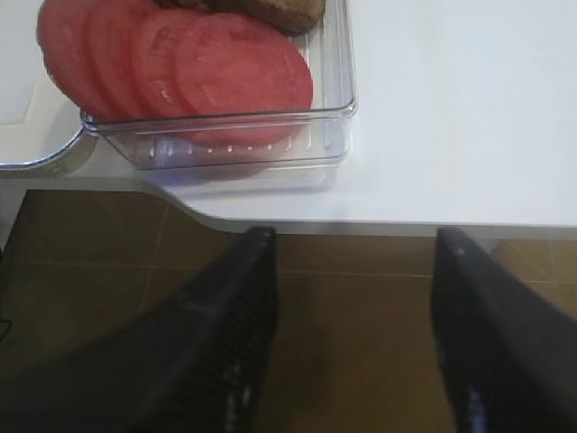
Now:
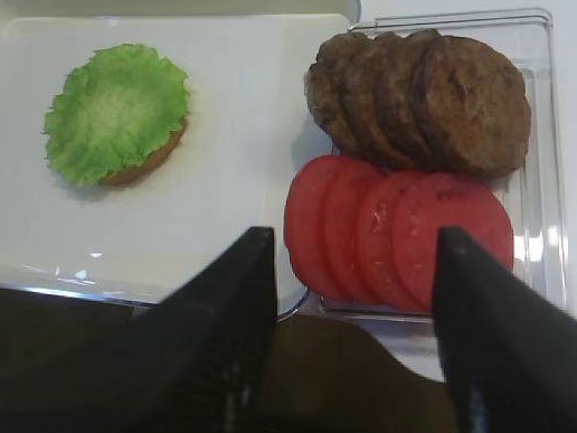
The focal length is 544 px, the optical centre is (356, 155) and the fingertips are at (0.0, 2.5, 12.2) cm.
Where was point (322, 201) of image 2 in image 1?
[87, 11]
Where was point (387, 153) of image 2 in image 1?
out of view
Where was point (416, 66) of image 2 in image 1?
out of view
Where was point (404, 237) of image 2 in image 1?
[190, 62]
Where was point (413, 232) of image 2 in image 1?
[200, 58]
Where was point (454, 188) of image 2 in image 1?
[248, 30]
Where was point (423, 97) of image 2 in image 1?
out of view
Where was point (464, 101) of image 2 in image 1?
out of view
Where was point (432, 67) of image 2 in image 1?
out of view
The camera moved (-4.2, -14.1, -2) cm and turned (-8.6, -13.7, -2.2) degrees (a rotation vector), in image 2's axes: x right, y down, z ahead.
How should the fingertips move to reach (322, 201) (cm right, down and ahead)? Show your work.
In image 1: (87, 11)
Lens distortion: small
Corrected for the turn = (87, 11) rotated by (8.6, 13.7, 2.2) degrees = (232, -72)
Shift in y = -72 - 201 = -273 px
Pixels from centre = -72 - 155 = -227 px
Depth = (focal length · move down - pixels from centre · move ahead) / shift = (544 · (-14.1) - (-227) · (-2)) / (-273) = (-7670.4 - 454) / (-273) = -8124.4 / (-273) = 29.8 cm
Right of the camera = (x - centre x) · depth / focal length = (322 - 356) · 29.8 / 544 = -1.9 cm
Down from the camera = (y - centre y) · depth / focal length = (201 - 155) · 29.8 / 544 = 2.5 cm
From the fingertips = (right, down, depth) - fingertips = (-1.9, 2.5, 29.8) - (0.0, 2.5, 12.2) = (-1.9, 0.0, 17.6) cm
Between the fingers? no
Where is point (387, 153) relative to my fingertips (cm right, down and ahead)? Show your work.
In image 1: out of view, so can't triangulate
Estimated depth ≈ 32.4 cm
Right of the camera = (x - centre x) · depth / focal length = (387 - 356) · 32.4 / 544 = 1.8 cm
Down from the camera = (y - centre y) · depth / focal length = (153 - 155) · 32.4 / 544 = -0.1 cm
From the fingertips = (right, down, depth) - fingertips = (1.8, -0.1, 32.4) - (0.0, 2.5, 12.2) = (1.8, -2.6, 20.2) cm
Between the fingers? no
